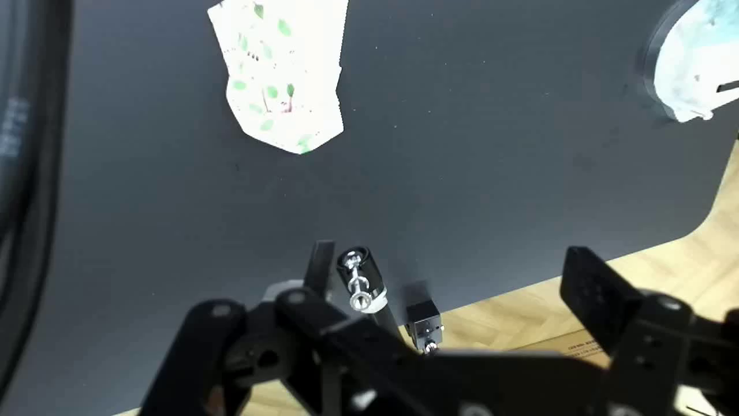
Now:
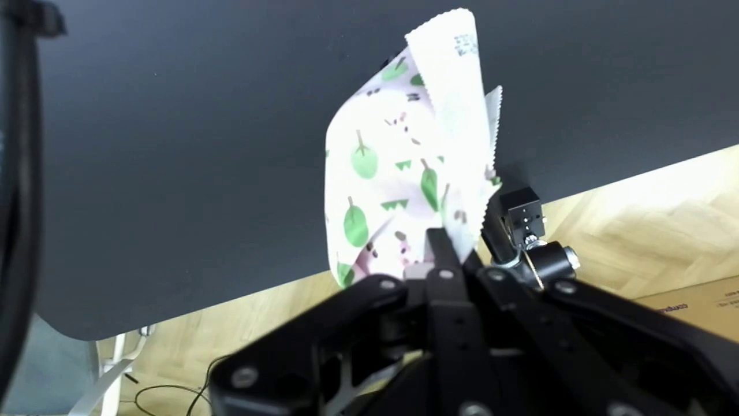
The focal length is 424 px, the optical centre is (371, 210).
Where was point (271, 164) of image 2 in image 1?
[196, 283]
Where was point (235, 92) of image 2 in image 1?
[169, 220]
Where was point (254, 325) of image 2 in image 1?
hidden
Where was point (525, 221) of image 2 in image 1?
[427, 331]
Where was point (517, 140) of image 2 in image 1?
[423, 264]
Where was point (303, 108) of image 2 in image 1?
[236, 236]
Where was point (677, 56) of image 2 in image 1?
[542, 208]
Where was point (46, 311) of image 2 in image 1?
out of view
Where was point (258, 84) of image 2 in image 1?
[194, 214]
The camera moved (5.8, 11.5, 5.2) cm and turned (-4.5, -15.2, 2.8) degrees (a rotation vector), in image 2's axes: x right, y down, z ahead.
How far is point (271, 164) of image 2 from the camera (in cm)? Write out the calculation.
In image 1: (196, 283)
Lens distortion: small
Corrected for the turn = (196, 283) rotated by (4.5, 15.2, -2.8) degrees = (321, 250)
Disparity in y = 250 - 164 = 86 px
Pixels from centre = 250 - 210 = 40 px
Depth = (focal length * move down - pixels from centre * move ahead) / disparity = (424 * 11.5 - 40 * 5.2) / 86 = (4876 - 208) / 86 = 4668 / 86 = 54.3 cm
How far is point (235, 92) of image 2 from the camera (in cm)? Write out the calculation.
In image 1: (169, 220)
Lens distortion: small
Corrected for the turn = (169, 220) rotated by (4.5, 15.2, -2.8) degrees = (294, 193)
Disparity in y = 193 - 92 = 101 px
Pixels from centre = 193 - 210 = -17 px
Depth = (focal length * move down - pixels from centre * move ahead) / disparity = (424 * 11.5 - (-17) * 5.2) / 101 = (4876 - (-88.4)) / 101 = 4964.4 / 101 = 49.2 cm
